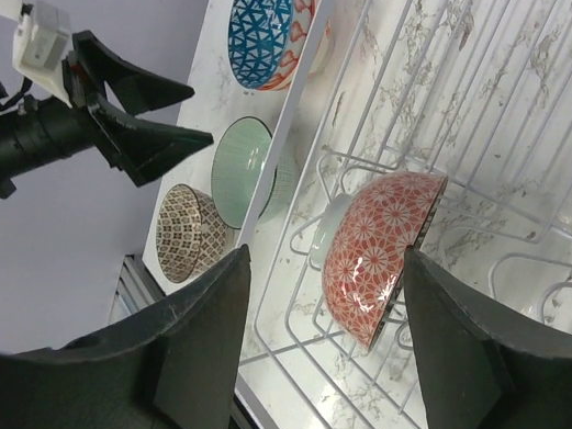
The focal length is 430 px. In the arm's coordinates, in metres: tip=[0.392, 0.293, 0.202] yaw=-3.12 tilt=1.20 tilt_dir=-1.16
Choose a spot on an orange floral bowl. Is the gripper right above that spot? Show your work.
Orange floral bowl: at (389, 215)
Going straight down, the gripper lands at: (525, 266)
Offset right in the picture ≈ -0.025 m
Offset up in the picture ≈ 0.026 m
Picture right, in the arm's axes = (cos(yaw), sin(yaw)) = (cos(-3.12), sin(-3.12)) = (-1.000, -0.022)
Picture up, in the arm's axes = (-sin(yaw), cos(yaw)) = (0.022, -1.000)
Move = offset right × picture right + offset up × picture up = -0.025 × (-1.000, -0.022) + 0.026 × (0.022, -1.000) = (0.026, -0.025) m
Target = tip + move = (0.392, 0.293) + (0.026, -0.025) = (0.418, 0.268) m
Length of the move = √(0.026² + (-0.025)²) = 0.036 m
Lined up (within 0.02 m)? 0.036 ≥ 0.02, so no
